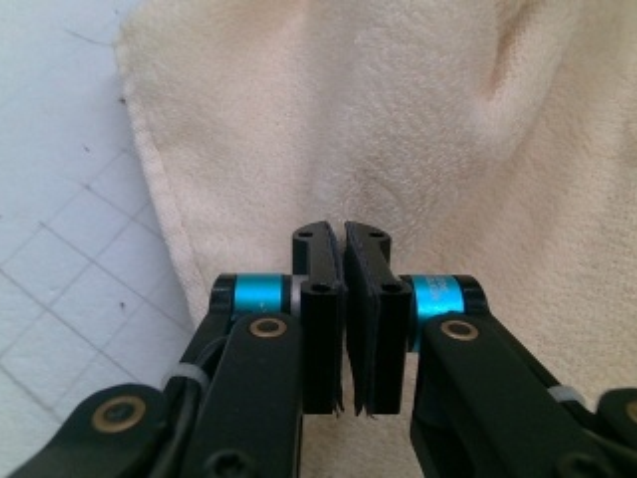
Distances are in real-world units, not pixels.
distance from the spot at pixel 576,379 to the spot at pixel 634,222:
2.9 inches
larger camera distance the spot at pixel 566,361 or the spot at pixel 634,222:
The spot at pixel 634,222
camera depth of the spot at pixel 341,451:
4.7 inches
